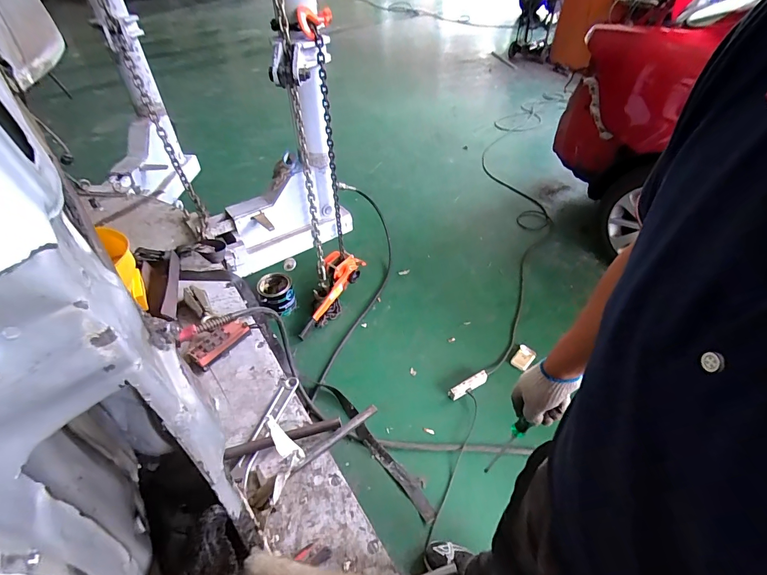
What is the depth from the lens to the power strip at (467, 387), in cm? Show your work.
Opposite edges: (449, 397), (487, 374)
True size parallel to the image plane ≈ 18.4 cm
Size in the image = √((487 − 449)² + (397 − 374)²) = 44 px
Focal length ≈ 380 px
Depth = focal length × true size ÷ size in the image = 380 × 18.4 ÷ 44 = 158.9 cm
